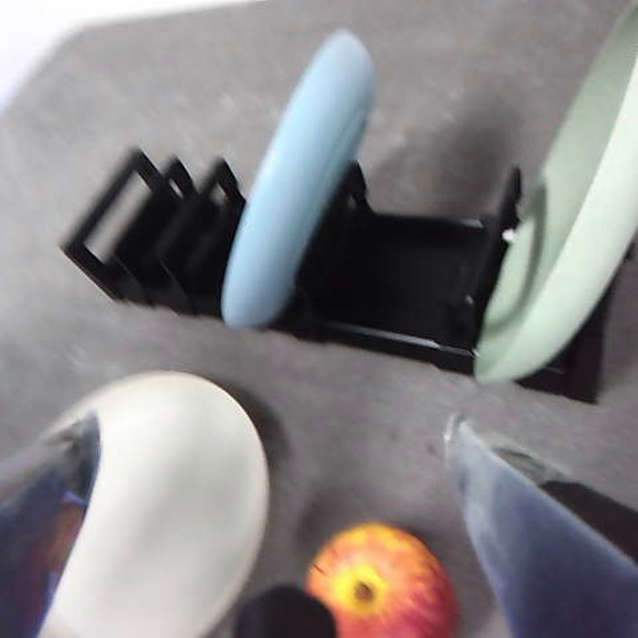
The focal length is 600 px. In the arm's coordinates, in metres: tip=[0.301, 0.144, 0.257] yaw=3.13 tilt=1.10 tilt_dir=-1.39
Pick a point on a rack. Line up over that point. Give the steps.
Rack: pixel (411, 285)
Spot straight below the gripper: (407, 624)
Gap right in the picture ≈ 0.026 m
Gap up in the picture ≈ 0.231 m
Picture right, in the arm's axes = (cos(yaw), sin(yaw)) = (cos(3.13), sin(3.13)) = (-1.000, 0.012)
Picture up, in the arm's axes = (-sin(yaw), cos(yaw)) = (-0.012, -1.000)
Move = gap right × picture right + gap up × picture up = 0.026 × (-1.000, 0.012) + 0.231 × (-0.012, -1.000) = (-0.029, -0.231) m
Target = tip + move = (0.301, 0.144) + (-0.029, -0.231) = (0.272, -0.087) m
Length of the move = √((-0.029)² + (-0.231)²) = 0.233 m
Lined up before the move (within 0.02 m)? 0.233 ≥ 0.02, so no
